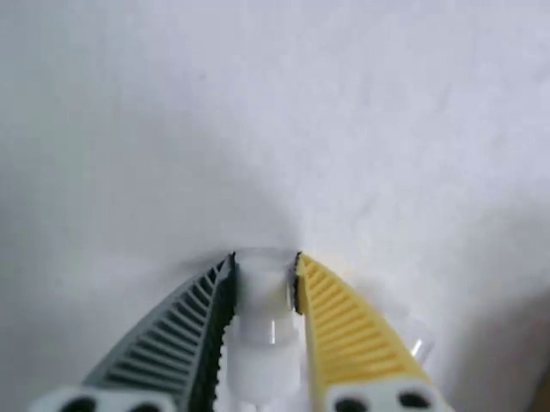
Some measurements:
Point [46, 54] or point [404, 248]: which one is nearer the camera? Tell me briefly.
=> Should be point [46, 54].
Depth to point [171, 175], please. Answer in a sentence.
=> I'd estimate 13.5cm.
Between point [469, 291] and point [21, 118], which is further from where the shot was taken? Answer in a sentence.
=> Point [469, 291], it's more distant.
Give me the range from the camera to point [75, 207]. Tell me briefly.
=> 13.8cm.
